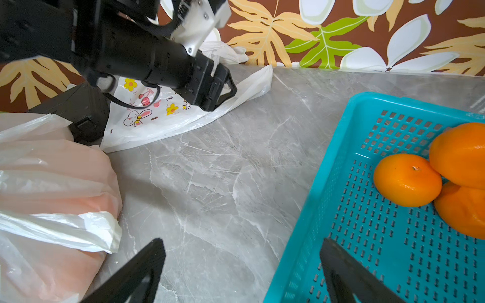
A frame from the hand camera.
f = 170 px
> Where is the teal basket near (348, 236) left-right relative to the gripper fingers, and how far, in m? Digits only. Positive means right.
+0.162
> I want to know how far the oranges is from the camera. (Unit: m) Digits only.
0.239
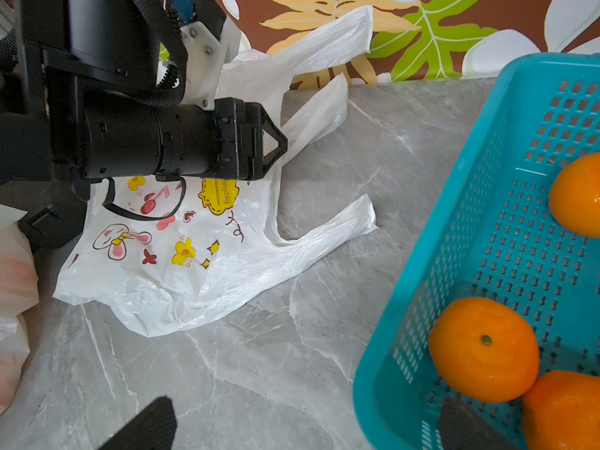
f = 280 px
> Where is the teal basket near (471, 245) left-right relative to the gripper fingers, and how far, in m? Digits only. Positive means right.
+0.171
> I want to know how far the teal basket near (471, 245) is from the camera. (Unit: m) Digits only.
0.294
